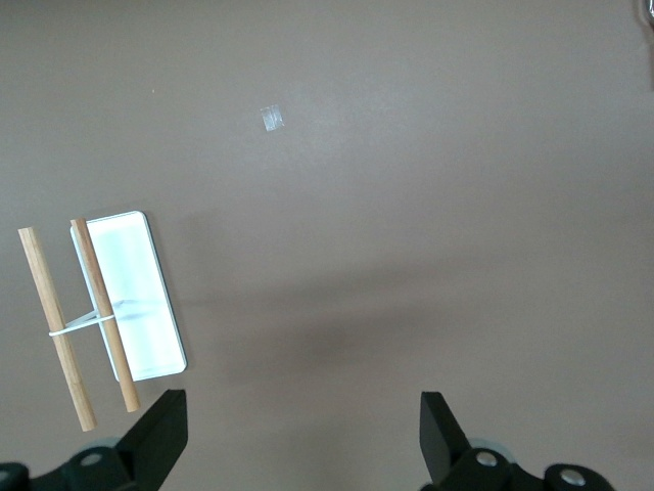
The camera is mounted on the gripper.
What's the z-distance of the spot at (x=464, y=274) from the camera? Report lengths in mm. ~554mm
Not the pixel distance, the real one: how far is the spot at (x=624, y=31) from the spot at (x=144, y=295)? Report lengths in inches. ~28.7in
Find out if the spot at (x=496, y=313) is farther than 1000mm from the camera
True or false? False
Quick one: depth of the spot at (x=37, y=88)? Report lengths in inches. ~20.7in
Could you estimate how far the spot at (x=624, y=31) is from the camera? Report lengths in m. ~0.504m
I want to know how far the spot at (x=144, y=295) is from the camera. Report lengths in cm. ~56.0cm
